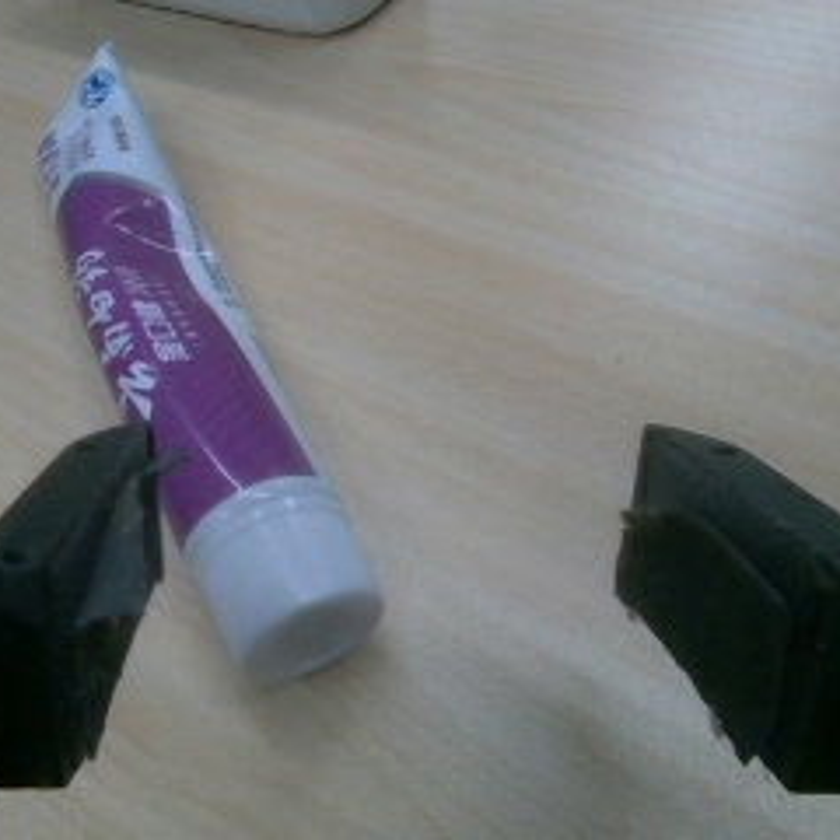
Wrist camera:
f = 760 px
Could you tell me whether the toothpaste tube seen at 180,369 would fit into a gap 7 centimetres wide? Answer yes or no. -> Yes
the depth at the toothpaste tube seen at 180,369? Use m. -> About 0.146 metres
